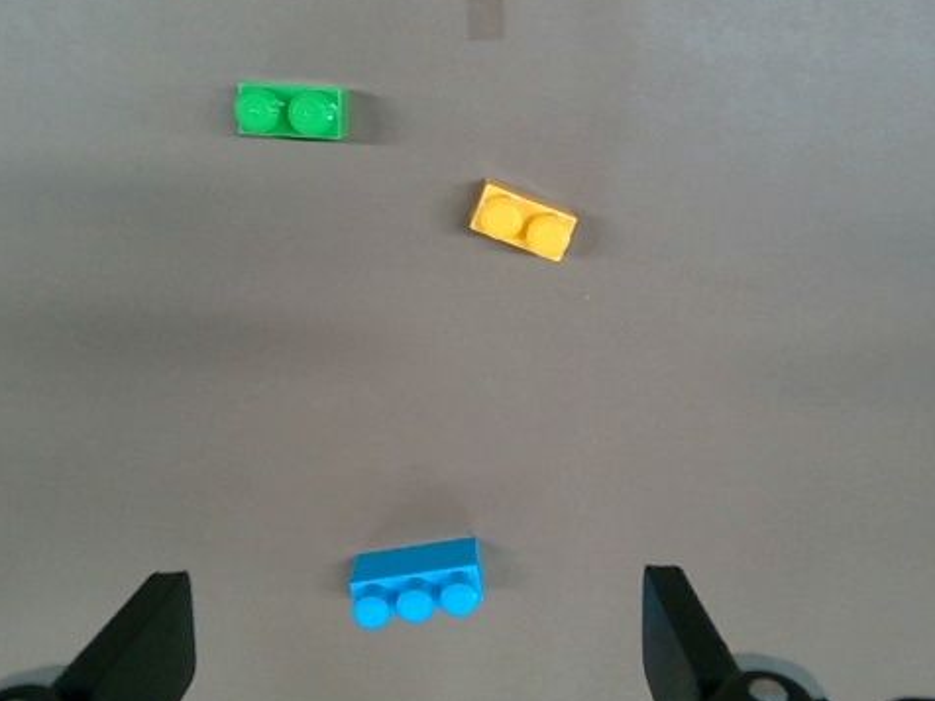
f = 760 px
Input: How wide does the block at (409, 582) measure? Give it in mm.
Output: 58 millimetres.
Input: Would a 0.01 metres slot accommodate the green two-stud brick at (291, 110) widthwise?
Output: Nope.
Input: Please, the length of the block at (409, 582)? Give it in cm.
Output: 9.5 centimetres.
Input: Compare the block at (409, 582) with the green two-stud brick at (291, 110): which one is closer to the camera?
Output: The green two-stud brick.
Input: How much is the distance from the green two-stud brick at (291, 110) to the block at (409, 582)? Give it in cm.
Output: 33.8 centimetres.
